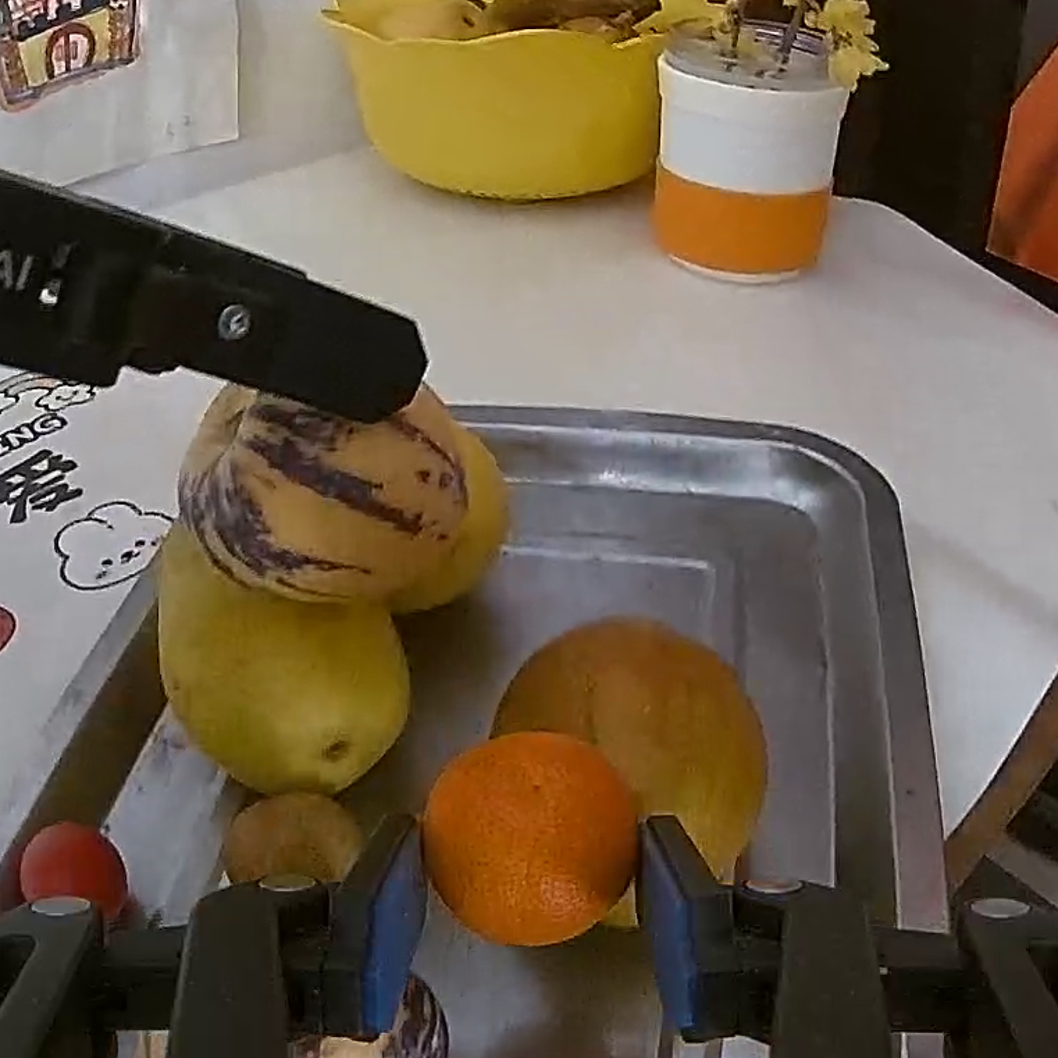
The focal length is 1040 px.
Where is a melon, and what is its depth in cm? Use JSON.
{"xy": [306, 503], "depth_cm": 17.3}
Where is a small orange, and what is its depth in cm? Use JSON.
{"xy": [530, 823], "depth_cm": 13.2}
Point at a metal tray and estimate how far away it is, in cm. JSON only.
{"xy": [762, 541], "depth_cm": 29.3}
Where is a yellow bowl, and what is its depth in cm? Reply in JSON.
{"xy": [522, 114], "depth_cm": 43.9}
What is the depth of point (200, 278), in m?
0.109
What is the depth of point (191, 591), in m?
0.212
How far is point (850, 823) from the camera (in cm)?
21.2
